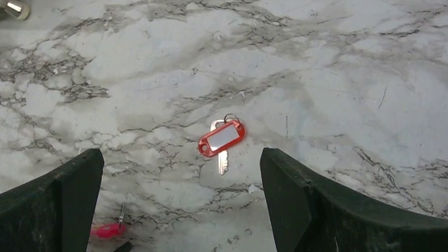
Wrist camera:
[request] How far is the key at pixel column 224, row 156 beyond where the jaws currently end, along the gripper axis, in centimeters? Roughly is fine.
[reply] 8
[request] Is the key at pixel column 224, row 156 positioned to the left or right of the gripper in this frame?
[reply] right
